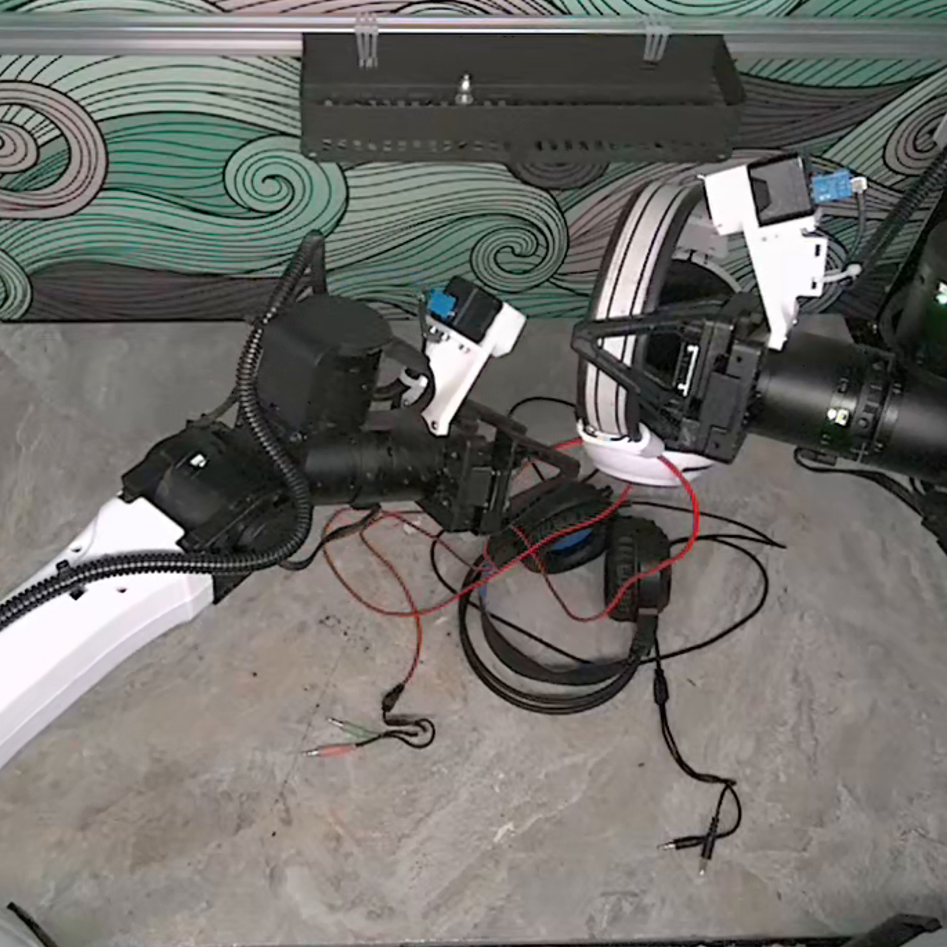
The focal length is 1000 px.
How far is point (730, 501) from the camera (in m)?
1.071
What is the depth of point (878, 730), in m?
0.923
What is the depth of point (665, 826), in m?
0.860
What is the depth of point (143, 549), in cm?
49.4
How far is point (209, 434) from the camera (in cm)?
56.3
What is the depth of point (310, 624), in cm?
98.4
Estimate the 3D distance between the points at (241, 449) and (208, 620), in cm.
45.8
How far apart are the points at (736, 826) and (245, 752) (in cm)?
42.6
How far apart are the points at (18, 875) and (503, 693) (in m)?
0.441
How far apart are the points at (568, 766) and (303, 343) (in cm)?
55.3
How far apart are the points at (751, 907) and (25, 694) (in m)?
0.651
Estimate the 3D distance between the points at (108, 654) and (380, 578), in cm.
54.5
